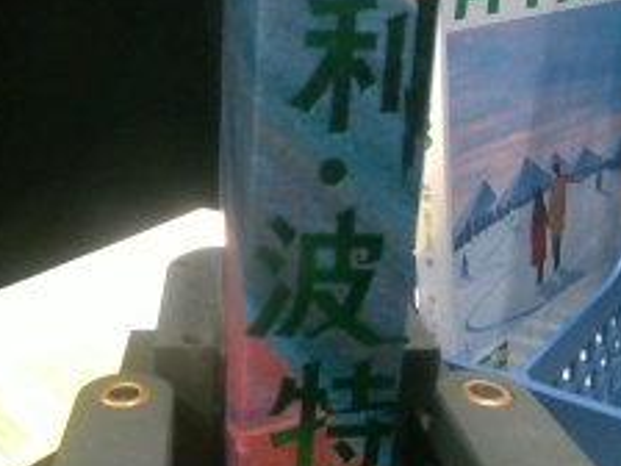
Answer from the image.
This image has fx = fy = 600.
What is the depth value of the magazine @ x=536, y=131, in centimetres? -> Approximately 33 centimetres.
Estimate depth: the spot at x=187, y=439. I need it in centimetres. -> Approximately 8 centimetres.
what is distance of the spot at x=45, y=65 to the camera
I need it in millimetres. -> Approximately 1276 millimetres.
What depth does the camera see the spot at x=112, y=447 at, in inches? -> Approximately 2 inches.
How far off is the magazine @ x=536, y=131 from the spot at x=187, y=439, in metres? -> Approximately 0.29 metres.
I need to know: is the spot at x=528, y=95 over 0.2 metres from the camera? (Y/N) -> Y.
